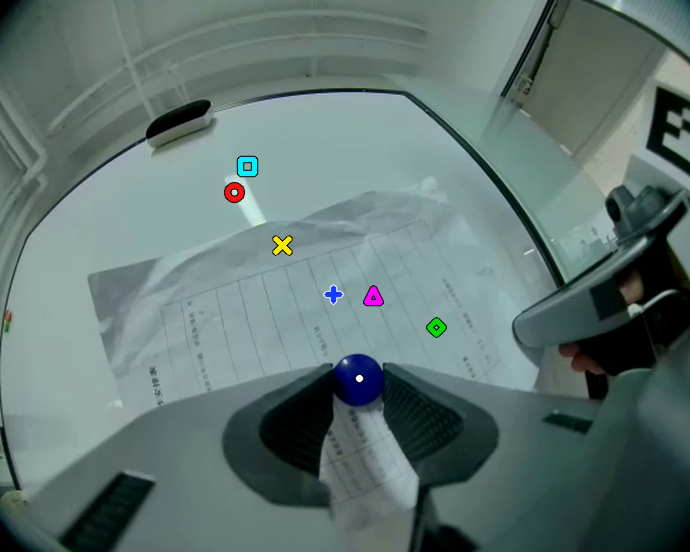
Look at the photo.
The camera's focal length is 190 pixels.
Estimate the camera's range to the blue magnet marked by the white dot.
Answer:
10.9 cm
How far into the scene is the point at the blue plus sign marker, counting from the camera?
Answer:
12.4 cm
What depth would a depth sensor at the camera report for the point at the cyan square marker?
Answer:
17.0 cm
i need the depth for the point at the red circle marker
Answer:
15.5 cm
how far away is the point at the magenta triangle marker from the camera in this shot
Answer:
12.6 cm
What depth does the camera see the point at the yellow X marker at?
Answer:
13.6 cm
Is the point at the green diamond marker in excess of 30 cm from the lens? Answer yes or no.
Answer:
no
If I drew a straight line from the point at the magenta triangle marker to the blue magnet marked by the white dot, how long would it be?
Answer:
5.4 cm
